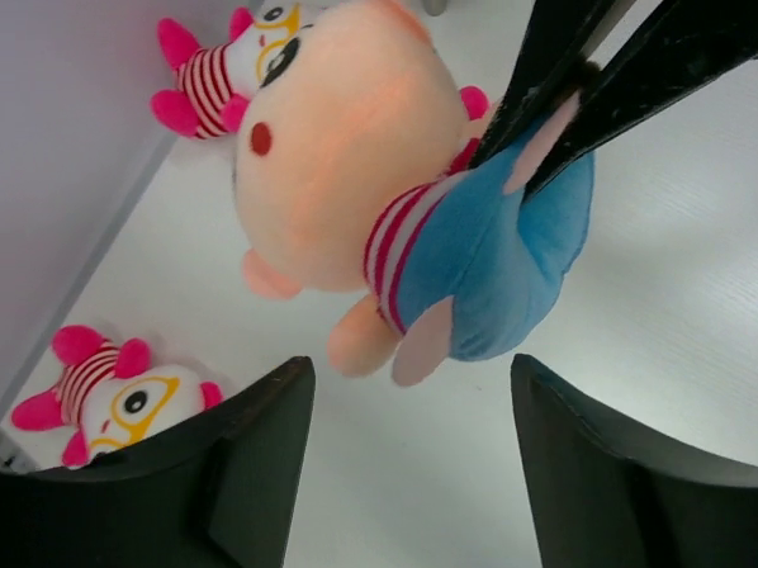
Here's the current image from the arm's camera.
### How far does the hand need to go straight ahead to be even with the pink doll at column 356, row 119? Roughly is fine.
7 centimeters.

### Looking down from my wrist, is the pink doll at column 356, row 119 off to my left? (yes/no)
Yes.

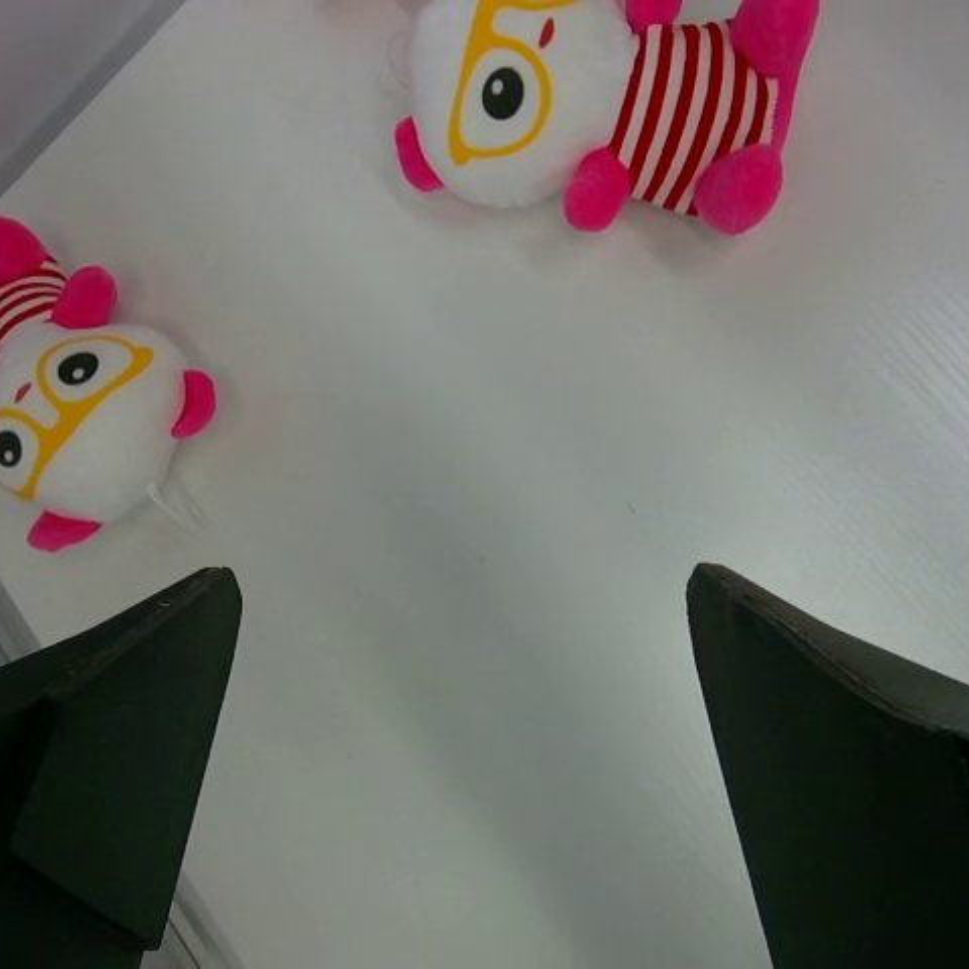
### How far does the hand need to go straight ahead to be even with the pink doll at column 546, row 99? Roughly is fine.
29 centimeters.

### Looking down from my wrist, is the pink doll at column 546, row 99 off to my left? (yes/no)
No.

